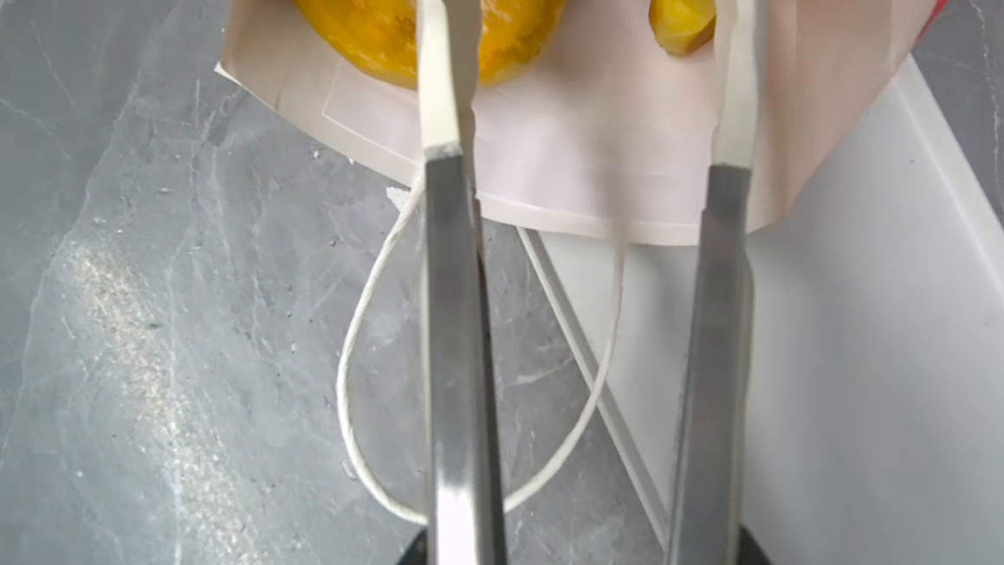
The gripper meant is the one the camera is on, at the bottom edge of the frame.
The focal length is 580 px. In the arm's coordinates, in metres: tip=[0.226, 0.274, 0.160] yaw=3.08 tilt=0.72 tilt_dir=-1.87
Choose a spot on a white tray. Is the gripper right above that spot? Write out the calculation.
White tray: at (935, 497)
Where the gripper would land: (497, 442)
Gap right in the image ≈ 0.201 m
Gap up in the image ≈ -0.029 m
Image right, in the arm's axes = (cos(yaw), sin(yaw)) = (cos(3.08), sin(3.08)) = (-0.998, 0.062)
Image up, in the arm's axes = (-sin(yaw), cos(yaw)) = (-0.062, -0.998)
Move = gap right · image right + gap up · image up = 0.201 · (-0.998, 0.062) + (-0.029) · (-0.062, -0.998) = (-0.199, 0.041) m
Target = tip + move = (0.226, 0.274) + (-0.199, 0.041) = (0.027, 0.315) m
Distance to move = √((-0.199)² + 0.041²) = 0.203 m
Lined up (within 0.02 m)? 0.203 ≥ 0.02, so no
